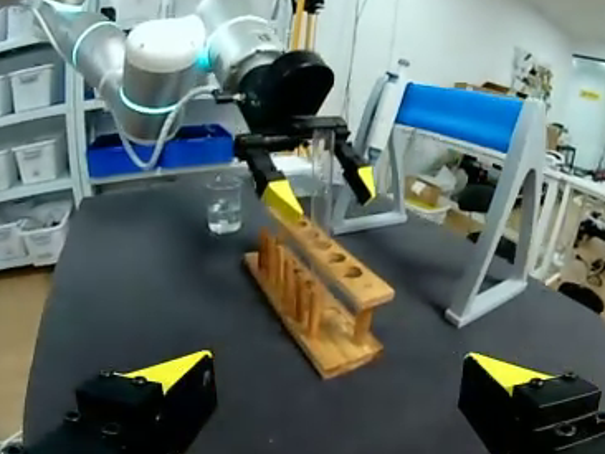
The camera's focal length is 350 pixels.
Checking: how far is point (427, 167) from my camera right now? Approximately 11.2 feet.
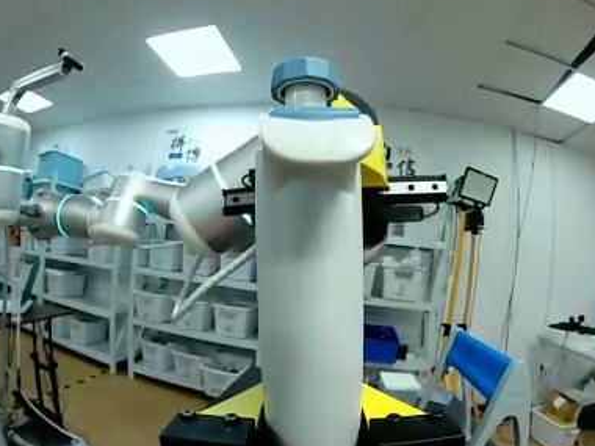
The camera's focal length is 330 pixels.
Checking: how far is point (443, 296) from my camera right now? Approximately 6.6 feet.
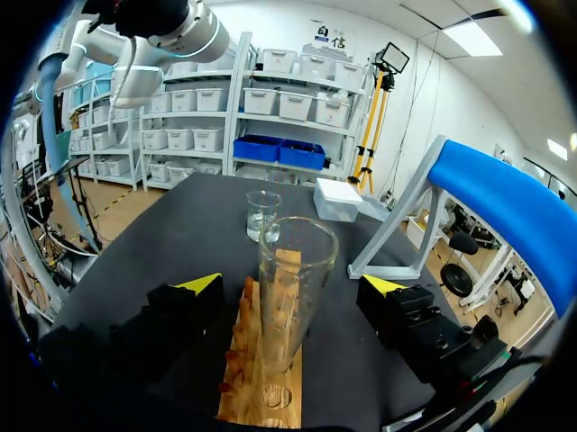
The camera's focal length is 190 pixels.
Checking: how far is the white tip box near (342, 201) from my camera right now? Approximately 1.5 feet.
